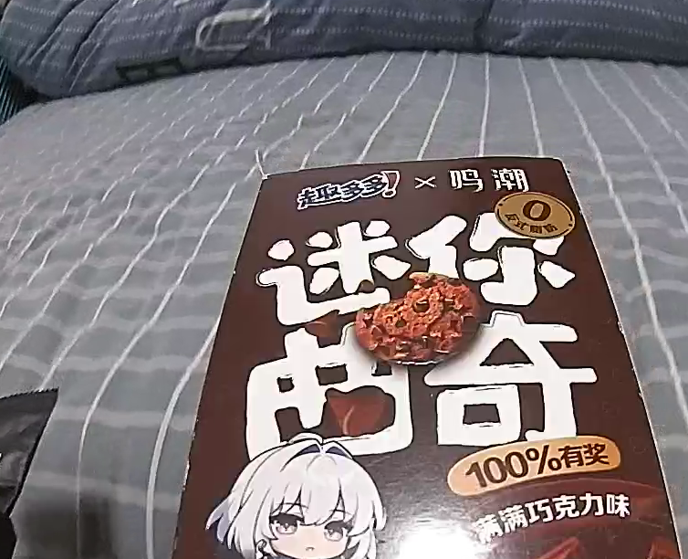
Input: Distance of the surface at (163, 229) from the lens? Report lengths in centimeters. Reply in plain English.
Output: 42.6 cm, roughly.
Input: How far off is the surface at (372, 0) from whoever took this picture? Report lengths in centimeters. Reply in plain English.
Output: Looks like 82.7 cm.
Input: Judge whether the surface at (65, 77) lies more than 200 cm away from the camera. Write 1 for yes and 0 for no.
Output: 0
